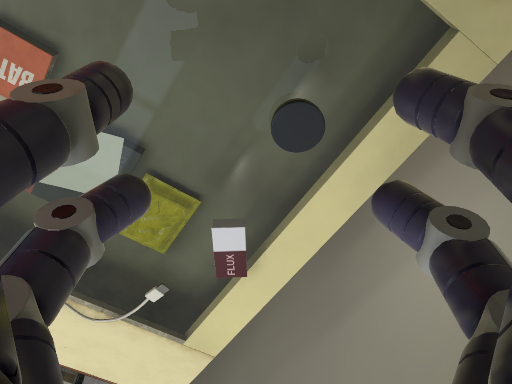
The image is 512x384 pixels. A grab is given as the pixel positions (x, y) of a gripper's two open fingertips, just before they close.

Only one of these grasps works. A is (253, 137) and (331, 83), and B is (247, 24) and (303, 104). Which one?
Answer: A

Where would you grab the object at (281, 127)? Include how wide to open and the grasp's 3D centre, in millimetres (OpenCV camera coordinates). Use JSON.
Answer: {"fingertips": [[259, 127], [331, 103]], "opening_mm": 71, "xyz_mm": [37, -73, 385]}

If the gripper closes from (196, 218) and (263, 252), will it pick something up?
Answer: Yes

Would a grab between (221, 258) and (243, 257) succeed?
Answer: No

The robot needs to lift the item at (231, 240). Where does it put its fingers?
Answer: [[206, 236], [256, 235]]

